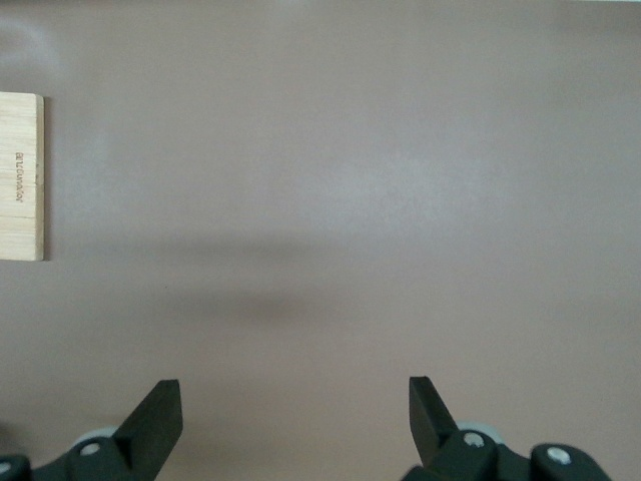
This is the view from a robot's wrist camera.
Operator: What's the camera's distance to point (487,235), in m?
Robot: 0.557 metres.
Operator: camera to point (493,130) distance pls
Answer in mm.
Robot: 547 millimetres.
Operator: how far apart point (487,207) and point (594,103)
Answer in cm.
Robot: 20.7 centimetres.
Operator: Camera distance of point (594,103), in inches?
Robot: 21.3 inches.
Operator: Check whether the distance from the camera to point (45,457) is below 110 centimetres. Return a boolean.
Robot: True
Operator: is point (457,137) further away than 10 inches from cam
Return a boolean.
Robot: True
